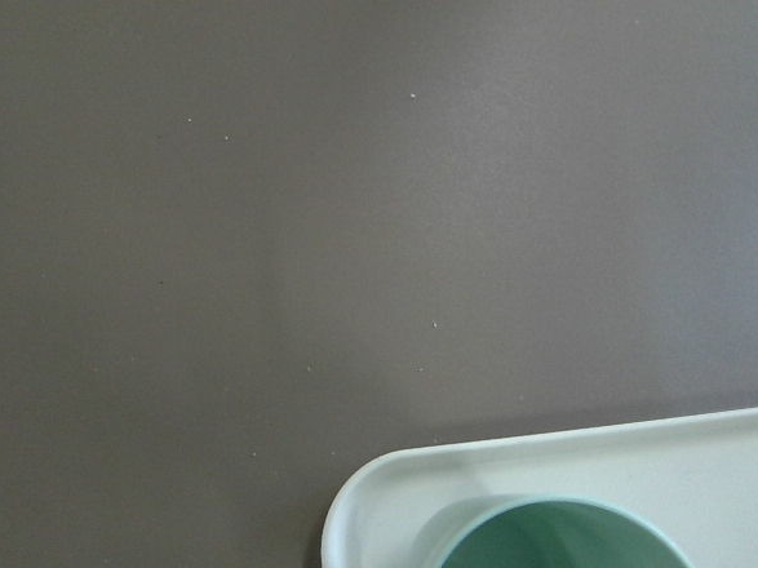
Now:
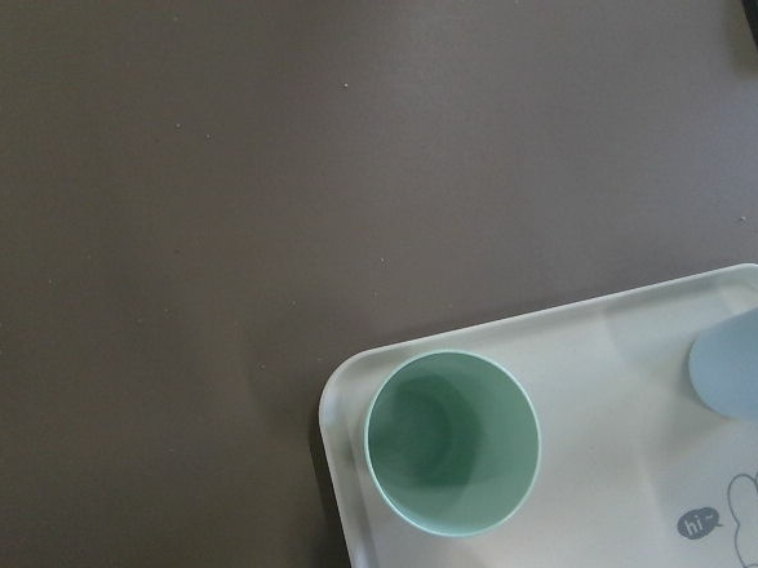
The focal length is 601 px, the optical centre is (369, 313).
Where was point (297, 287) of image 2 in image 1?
[316, 349]
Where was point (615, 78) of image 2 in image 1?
[753, 127]
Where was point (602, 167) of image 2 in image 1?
[733, 236]
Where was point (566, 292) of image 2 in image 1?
[679, 397]
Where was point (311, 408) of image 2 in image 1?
[314, 524]
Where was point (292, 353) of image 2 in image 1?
[297, 440]
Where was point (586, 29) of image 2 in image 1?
[720, 64]
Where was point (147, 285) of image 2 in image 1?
[112, 324]
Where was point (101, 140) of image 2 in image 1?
[84, 126]
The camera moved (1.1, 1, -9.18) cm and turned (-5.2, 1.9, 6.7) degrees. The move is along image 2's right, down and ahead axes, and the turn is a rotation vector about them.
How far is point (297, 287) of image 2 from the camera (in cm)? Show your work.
In image 1: (316, 349)
Lens distortion: small
With the camera's turn undone = (316, 349) rotated by (5.2, -1.9, -6.7) degrees = (297, 302)
Parallax in y = 302 - 287 = 15 px
Pixels from centre = 302 - 313 = -11 px
Depth = (focal length × move down - pixels from centre × move ahead) / parallax = (601 × 1 - (-11) × (-9.18)) / 15 = (601 - 100.98) / 15 = 500.02 / 15 = 33.3 cm
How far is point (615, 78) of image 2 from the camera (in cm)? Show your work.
In image 1: (753, 127)
Lens distortion: small
With the camera's turn undone = (753, 127) rotated by (5.2, -1.9, -6.7) degrees = (711, 26)
Parallax in x = 711 - 615 = 96 px
Pixels from centre = 711 - 369 = 342 px
Depth = (focal length × move right - pixels from centre × move ahead) / parallax = (601 × 1.1 - 342 × (-9.18)) / 96 = (661.1 - (-3139.56)) / 96 = 3800.66 / 96 = 39.6 cm
